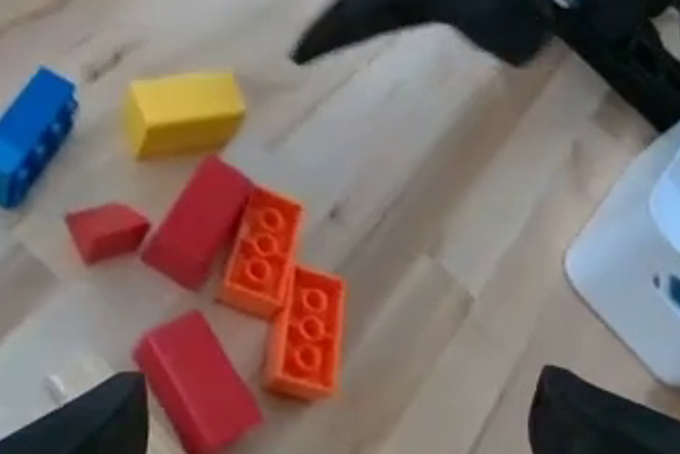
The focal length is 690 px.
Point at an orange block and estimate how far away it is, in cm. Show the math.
Pixel: (254, 290)
Opposite edges: (235, 245), (292, 261)
Span in the image = sqrt((292 - 235)^2 + (261 - 245)^2) = 59 px
Actual span: about 3.1 cm
Depth = focal length * actual span / span in the image = 690 * 3.1 / 59 = 36.3 cm
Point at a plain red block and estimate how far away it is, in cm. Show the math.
Pixel: (203, 393)
Opposite edges: (163, 323), (231, 445)
Span in the image = sqrt((231 - 163)^2 + (445 - 323)^2) = 140 px
Actual span: about 6.3 cm
Depth = focal length * actual span / span in the image = 690 * 6.3 / 140 = 31.1 cm
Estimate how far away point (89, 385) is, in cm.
30.3
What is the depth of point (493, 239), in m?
0.461
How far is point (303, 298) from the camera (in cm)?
35.6
